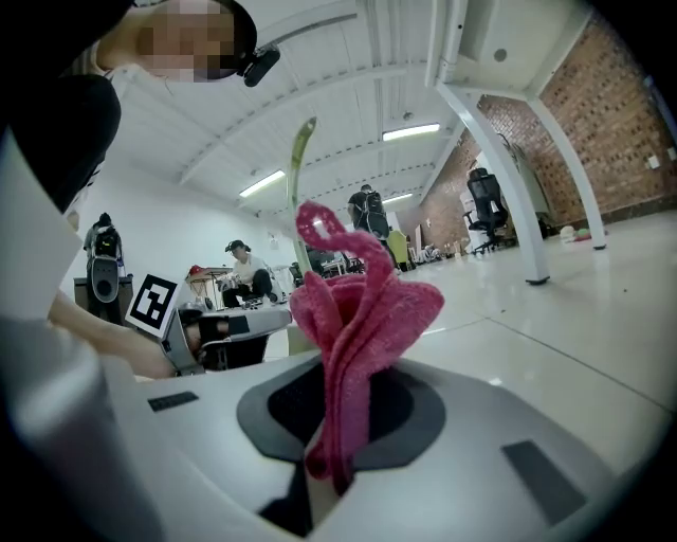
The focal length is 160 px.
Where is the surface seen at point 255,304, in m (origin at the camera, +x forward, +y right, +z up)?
(1.901, -1.136, -0.423)

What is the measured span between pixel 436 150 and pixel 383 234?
11.997ft

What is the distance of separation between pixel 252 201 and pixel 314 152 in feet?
7.40

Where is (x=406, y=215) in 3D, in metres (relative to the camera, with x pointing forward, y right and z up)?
(6.840, 2.926, 2.593)

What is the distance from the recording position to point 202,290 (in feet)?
7.70

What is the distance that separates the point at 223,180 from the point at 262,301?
3.10 metres

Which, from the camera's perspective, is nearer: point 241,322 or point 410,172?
point 241,322

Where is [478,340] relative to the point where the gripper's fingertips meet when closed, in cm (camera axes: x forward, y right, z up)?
(8.9, 22.1, -5.5)

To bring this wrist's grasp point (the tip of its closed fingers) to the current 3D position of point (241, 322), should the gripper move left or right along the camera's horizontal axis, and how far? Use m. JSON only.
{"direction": "left", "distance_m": 0.096}

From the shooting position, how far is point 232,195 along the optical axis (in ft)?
11.28

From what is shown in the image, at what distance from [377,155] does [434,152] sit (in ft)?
5.61

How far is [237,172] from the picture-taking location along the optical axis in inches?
109.01

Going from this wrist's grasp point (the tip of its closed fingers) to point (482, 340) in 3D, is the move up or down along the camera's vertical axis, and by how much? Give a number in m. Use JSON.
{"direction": "down", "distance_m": 0.053}

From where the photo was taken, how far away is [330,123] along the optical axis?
228.1cm

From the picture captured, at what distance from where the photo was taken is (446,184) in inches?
143.72

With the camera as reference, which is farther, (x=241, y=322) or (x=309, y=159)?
(x=309, y=159)

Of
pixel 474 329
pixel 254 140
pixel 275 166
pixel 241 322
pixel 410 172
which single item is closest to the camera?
pixel 241 322

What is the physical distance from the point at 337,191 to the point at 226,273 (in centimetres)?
401.4

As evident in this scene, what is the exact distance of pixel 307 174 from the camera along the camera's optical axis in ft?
11.16

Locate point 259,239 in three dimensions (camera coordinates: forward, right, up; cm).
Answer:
(448.9, -253.5, 97.4)

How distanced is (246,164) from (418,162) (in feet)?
14.78

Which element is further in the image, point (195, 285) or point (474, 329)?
point (195, 285)

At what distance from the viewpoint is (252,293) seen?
1.94 meters

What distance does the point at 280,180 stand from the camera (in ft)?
11.38

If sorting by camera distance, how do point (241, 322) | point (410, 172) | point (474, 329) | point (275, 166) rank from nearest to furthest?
point (241, 322) < point (474, 329) < point (275, 166) < point (410, 172)

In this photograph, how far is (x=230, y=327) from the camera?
0.14 metres

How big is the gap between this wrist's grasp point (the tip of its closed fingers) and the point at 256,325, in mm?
94
